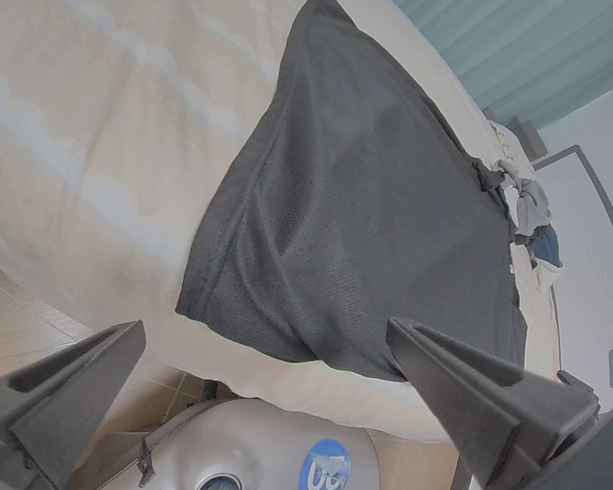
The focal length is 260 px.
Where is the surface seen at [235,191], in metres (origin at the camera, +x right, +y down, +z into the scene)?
(-0.034, -0.026, 0.122)

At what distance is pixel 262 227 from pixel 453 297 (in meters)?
0.220

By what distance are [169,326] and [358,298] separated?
0.104 metres

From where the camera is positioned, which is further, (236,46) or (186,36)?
(236,46)

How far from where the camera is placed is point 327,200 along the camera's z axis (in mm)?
155

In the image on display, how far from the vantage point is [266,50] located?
0.566ft

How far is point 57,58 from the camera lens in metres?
0.071

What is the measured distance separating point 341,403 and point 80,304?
187 millimetres

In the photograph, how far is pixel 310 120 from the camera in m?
0.170

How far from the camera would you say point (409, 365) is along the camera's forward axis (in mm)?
89

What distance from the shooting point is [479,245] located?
1.178 feet

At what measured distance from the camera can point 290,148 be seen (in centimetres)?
14.9

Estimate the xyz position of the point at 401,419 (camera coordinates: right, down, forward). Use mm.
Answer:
(93, 166, 230)

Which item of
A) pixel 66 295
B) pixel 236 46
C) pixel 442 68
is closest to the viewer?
pixel 66 295

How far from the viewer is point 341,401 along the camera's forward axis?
189 millimetres

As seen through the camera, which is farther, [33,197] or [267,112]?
[267,112]

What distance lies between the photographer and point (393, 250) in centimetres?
19.3

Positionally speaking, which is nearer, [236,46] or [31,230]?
[31,230]

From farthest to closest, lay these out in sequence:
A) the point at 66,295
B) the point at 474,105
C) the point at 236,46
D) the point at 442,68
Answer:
the point at 474,105, the point at 442,68, the point at 236,46, the point at 66,295

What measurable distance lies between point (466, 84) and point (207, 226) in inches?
77.14

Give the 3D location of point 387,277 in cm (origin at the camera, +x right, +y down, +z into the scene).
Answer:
(5.5, 2.3, 18.0)

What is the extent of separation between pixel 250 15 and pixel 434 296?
0.966 ft

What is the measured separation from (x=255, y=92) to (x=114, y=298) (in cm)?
14.9
